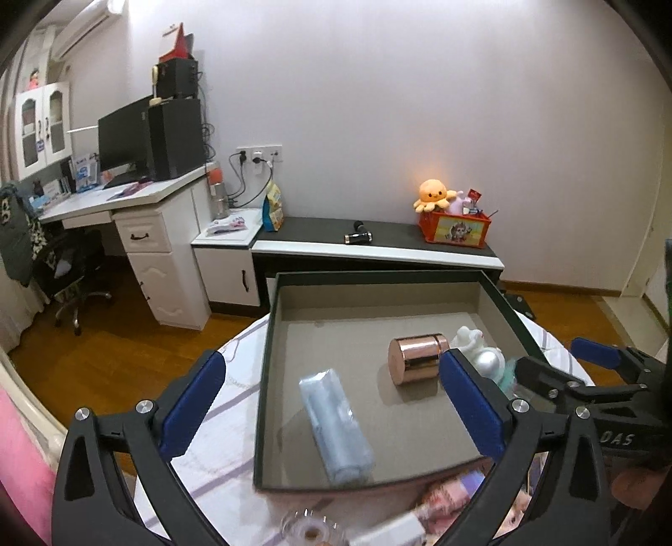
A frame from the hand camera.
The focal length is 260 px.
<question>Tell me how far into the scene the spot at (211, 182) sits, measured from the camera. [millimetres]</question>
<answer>1137 millimetres</answer>
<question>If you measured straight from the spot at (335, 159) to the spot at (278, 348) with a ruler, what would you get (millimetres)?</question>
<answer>1130 millimetres</answer>
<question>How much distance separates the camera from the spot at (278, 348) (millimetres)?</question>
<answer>266 millimetres</answer>
